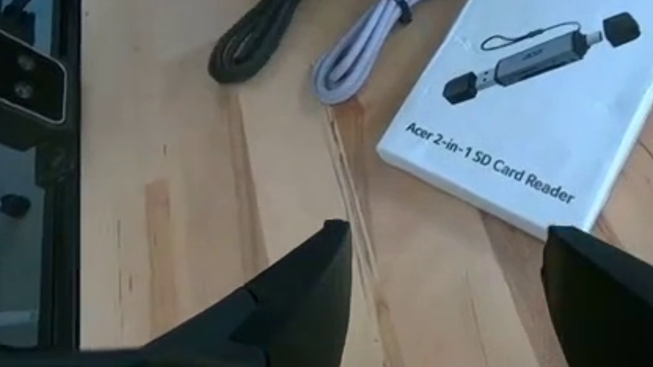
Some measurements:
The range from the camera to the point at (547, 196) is 165 mm.
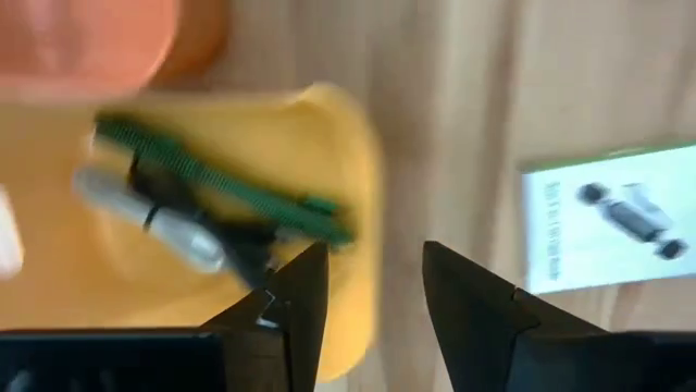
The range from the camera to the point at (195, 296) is 236 mm.
